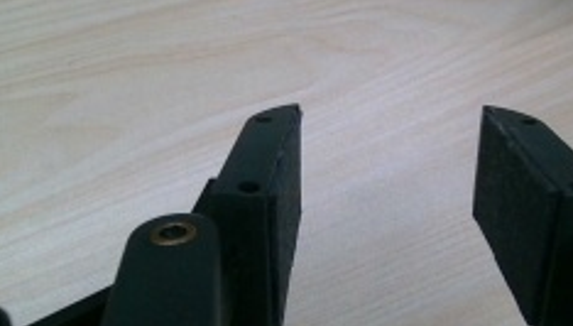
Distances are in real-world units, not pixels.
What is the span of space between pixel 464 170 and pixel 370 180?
33 mm

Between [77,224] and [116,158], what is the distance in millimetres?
26

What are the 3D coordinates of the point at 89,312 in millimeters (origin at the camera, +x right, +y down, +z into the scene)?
(-25, 20, 74)

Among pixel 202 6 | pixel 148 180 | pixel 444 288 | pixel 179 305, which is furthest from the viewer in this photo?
pixel 202 6

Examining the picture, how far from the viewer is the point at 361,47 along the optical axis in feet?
0.693

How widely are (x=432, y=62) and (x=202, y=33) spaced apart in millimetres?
93

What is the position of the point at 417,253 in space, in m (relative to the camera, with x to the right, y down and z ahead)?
(0.043, 0.029, 0.168)

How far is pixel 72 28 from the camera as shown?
224 mm

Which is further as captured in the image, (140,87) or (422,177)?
(140,87)

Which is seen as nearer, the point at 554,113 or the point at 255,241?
the point at 255,241

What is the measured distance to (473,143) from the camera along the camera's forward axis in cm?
18.7

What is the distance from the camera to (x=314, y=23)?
0.219 m

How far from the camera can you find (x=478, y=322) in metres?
0.156

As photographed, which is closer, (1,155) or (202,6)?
(1,155)

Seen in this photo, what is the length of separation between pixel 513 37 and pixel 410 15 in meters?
0.044

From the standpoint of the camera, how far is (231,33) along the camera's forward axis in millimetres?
218

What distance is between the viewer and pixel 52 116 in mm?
203

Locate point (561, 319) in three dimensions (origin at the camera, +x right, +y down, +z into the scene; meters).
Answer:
(0.045, 0.025, 0.081)

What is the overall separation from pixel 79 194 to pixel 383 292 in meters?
0.105

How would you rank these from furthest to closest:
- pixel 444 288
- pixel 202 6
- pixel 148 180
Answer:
1. pixel 202 6
2. pixel 148 180
3. pixel 444 288

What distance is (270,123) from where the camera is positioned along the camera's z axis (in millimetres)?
104

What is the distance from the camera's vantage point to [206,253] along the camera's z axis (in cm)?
7.1

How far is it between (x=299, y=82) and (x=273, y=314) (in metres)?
0.130
